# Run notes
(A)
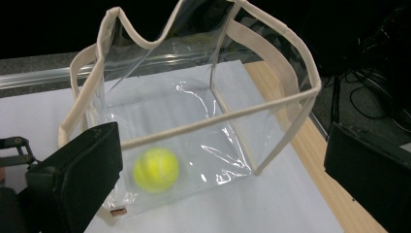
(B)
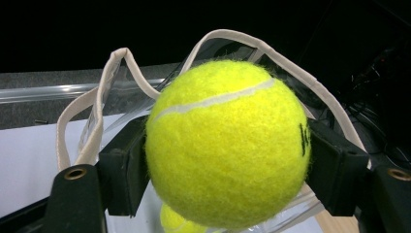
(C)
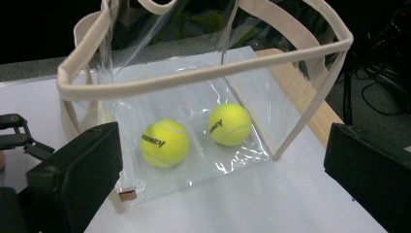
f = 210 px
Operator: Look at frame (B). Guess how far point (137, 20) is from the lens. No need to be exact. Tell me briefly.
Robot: That's 1.06 metres.
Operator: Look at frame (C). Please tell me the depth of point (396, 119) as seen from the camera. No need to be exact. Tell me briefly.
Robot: I'd estimate 1.27 metres.
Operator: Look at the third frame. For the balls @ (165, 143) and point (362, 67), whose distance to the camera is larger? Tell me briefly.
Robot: Point (362, 67), it's more distant.
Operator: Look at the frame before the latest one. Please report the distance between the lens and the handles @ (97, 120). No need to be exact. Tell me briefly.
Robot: The camera is 0.14 metres from the handles @ (97, 120).
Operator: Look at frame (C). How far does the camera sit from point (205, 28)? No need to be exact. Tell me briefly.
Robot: Looks like 0.35 metres.
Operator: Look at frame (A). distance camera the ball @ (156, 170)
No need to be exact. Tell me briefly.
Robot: About 0.31 metres from the camera.
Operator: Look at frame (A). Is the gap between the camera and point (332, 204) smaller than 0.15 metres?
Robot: no
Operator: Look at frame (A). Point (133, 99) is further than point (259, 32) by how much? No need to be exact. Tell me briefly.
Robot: That's about 0.12 metres.
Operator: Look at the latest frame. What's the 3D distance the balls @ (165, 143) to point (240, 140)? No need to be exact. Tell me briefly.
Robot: About 0.11 metres, straight-line.
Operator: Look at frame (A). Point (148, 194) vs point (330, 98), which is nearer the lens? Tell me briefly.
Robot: Point (148, 194) is nearer the lens.
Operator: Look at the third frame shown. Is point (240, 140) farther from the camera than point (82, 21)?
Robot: yes
